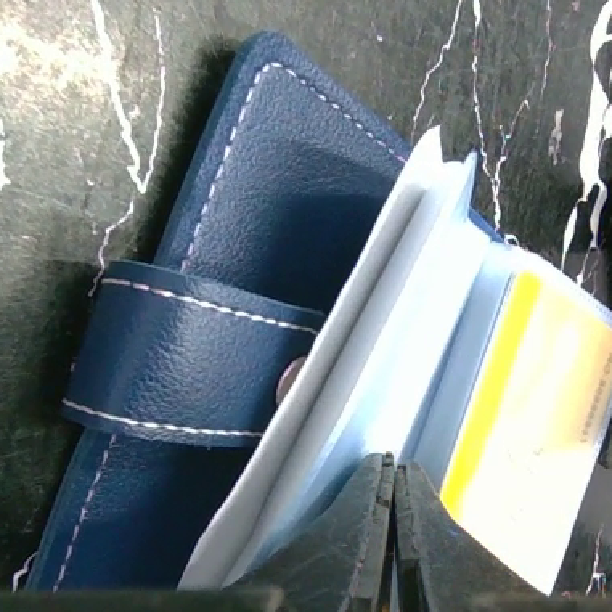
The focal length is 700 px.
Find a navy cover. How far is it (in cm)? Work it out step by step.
Position in the image: (262, 193)
Edges: (99, 278), (278, 376)
Size in pixels = sqrt((278 - 99)^2 + (376 - 278)^2) = 204 px
Real size: about 2.9 cm
Distance = focal length * real size / size in pixels = 700 * 2.9 / 204 = 10.0 cm
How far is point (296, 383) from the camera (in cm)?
10.9
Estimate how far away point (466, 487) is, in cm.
15.1
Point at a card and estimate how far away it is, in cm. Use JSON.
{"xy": [537, 386], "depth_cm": 16.1}
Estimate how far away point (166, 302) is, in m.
0.09
